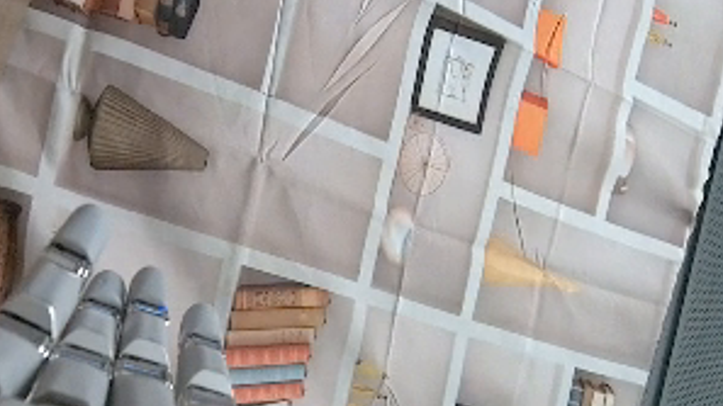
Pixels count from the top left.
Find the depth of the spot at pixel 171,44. 54.9 centimeters
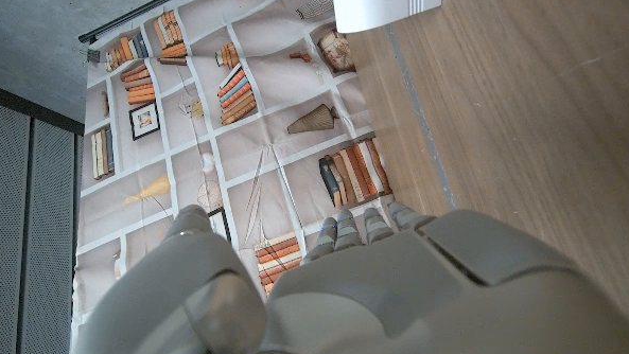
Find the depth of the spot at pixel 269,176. 58.7 centimeters
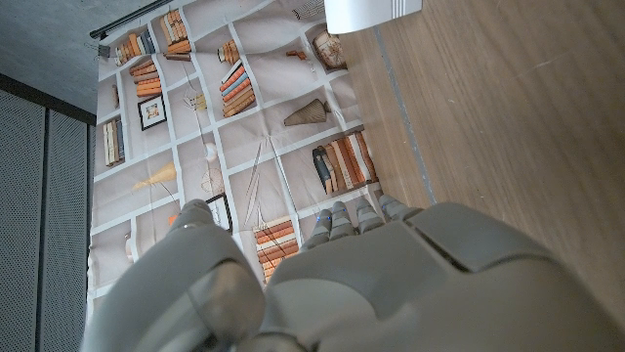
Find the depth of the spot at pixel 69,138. 122.8 centimeters
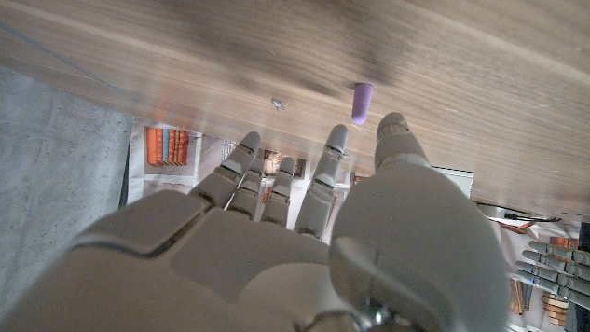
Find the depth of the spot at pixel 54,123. 49.0 centimeters
